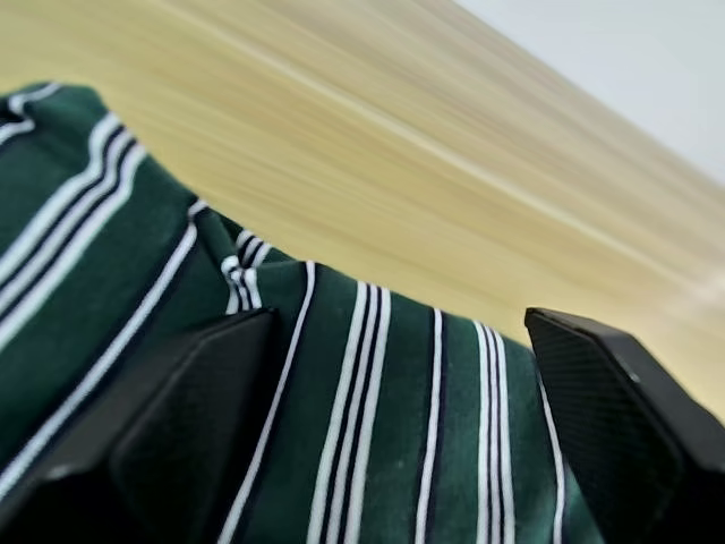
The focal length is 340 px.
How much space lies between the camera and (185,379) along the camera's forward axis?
2.42 inches

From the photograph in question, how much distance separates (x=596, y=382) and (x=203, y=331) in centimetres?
7.9

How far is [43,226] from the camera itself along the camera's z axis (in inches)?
3.23

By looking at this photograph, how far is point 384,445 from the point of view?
0.326 feet

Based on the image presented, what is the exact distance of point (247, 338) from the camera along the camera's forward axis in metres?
0.08

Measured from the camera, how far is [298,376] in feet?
0.31

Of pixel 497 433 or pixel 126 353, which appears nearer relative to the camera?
pixel 126 353

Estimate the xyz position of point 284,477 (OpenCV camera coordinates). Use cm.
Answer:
(-2.1, 4.6, 8.5)

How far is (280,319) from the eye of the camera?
9.6cm

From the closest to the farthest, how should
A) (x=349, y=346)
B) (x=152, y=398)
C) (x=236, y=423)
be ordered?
(x=152, y=398), (x=236, y=423), (x=349, y=346)

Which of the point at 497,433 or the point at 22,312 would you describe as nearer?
the point at 22,312

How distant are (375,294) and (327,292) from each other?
0.02m

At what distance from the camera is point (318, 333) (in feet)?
0.34

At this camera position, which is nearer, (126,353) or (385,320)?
(126,353)

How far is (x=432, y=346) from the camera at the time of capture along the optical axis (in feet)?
0.38

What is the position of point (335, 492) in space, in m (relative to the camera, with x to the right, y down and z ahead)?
(-0.009, 0.053, 0.090)

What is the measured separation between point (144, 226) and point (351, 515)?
0.10 metres

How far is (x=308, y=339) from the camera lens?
0.10 meters

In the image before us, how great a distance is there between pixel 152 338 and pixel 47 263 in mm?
28

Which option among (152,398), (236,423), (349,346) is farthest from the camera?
(349,346)

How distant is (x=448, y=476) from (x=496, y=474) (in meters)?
0.02

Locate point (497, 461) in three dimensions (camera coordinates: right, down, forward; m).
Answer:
(0.040, 0.054, 0.109)

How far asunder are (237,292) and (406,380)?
0.187 ft
